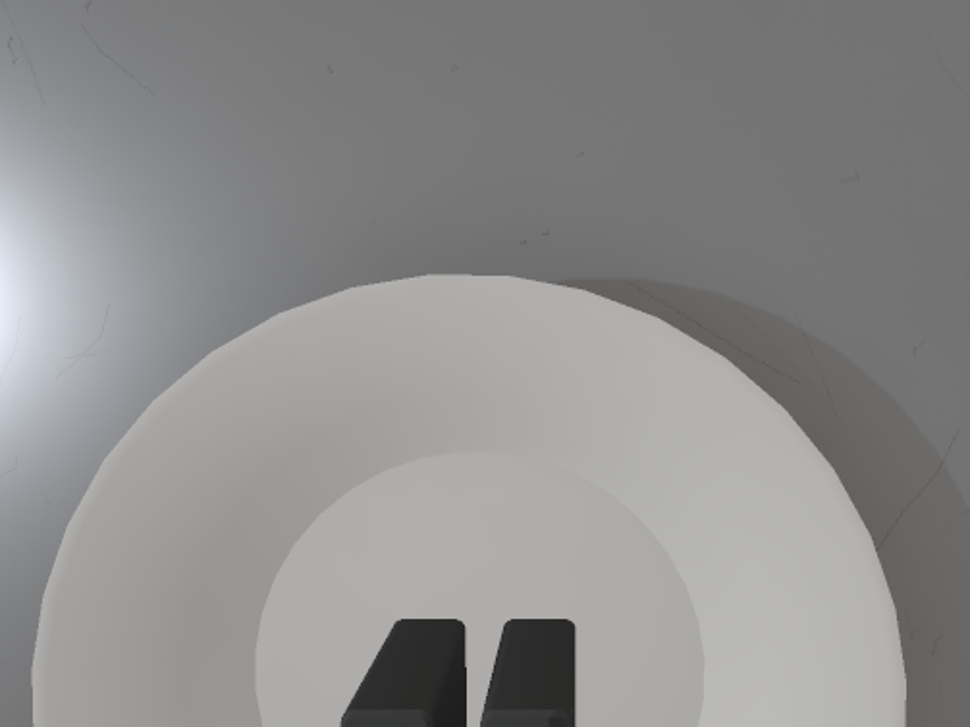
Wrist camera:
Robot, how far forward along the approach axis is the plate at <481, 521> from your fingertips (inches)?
3.7in.

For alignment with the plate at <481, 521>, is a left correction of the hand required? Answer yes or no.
Yes.

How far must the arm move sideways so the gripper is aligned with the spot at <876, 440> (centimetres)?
8.1cm to the right.

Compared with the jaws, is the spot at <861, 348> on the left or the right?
Right.

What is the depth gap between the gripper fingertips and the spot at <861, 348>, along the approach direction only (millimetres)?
97mm.

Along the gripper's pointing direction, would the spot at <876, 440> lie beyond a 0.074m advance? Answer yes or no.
Yes.

